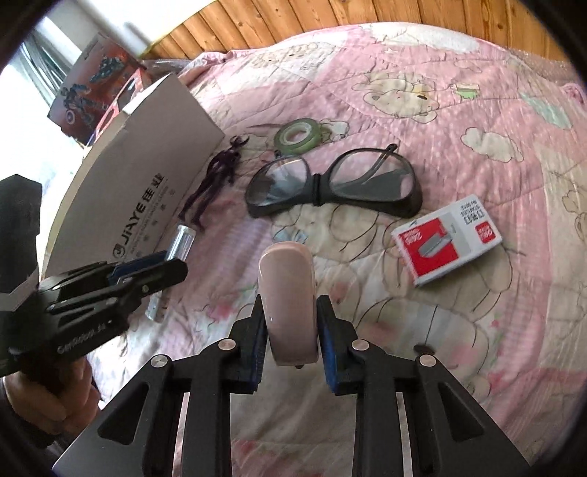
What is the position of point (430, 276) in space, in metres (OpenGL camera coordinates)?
(0.075, -0.017, -0.105)

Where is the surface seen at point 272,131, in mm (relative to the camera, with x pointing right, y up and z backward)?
(-21, 128, -236)

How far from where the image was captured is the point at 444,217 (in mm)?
113

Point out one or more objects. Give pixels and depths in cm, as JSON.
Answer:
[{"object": "pink stapler", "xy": [288, 290], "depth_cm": 9.1}, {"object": "red-and-white staple box", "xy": [446, 241], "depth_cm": 10.7}]

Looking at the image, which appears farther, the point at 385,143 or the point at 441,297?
the point at 385,143

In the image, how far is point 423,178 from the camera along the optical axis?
130 millimetres

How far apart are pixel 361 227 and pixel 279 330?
0.084 m

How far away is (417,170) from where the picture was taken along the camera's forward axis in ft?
0.442

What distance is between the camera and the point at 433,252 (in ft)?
0.358

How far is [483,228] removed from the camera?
0.320 ft

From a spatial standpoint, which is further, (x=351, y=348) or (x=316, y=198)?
(x=316, y=198)

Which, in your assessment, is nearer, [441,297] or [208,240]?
[441,297]

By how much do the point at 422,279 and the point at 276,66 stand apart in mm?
446

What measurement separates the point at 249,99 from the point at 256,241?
0.276 metres

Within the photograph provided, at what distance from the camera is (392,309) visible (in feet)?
0.368

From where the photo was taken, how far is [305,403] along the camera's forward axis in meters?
0.112

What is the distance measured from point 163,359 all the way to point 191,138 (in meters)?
0.257

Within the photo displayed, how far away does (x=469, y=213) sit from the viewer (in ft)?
0.346
